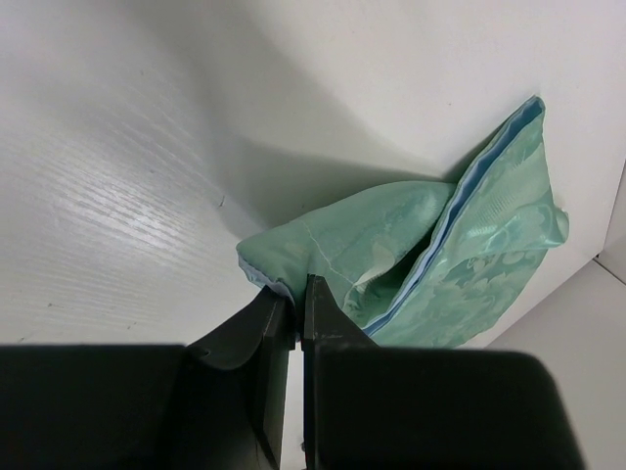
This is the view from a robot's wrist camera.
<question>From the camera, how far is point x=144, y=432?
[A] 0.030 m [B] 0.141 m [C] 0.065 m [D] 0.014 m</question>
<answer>A</answer>
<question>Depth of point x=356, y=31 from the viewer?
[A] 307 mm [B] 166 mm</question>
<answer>B</answer>
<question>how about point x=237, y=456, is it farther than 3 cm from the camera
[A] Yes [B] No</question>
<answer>A</answer>
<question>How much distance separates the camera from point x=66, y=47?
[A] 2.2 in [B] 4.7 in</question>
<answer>B</answer>
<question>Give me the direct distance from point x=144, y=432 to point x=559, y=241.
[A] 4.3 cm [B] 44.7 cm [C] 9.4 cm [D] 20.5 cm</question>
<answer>B</answer>
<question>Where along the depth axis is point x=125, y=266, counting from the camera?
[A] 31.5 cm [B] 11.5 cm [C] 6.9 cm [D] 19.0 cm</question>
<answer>D</answer>
